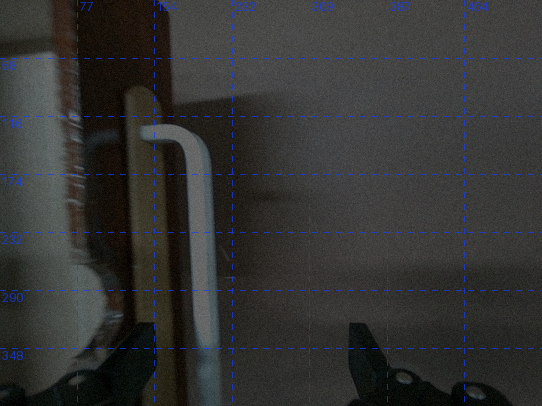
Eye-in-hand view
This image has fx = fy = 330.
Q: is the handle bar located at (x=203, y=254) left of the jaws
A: yes
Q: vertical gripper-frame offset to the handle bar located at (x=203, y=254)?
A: up: 4.0 cm
